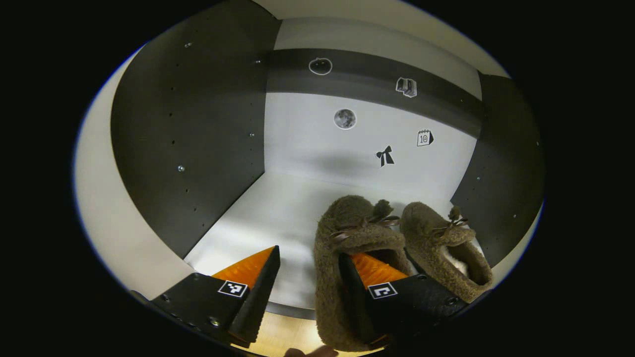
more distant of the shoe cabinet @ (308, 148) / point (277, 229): shoe cabinet @ (308, 148)
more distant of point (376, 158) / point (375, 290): point (376, 158)
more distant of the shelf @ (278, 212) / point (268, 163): point (268, 163)
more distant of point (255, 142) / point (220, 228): point (255, 142)
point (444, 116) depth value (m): 0.218
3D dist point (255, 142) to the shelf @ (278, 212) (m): 0.172
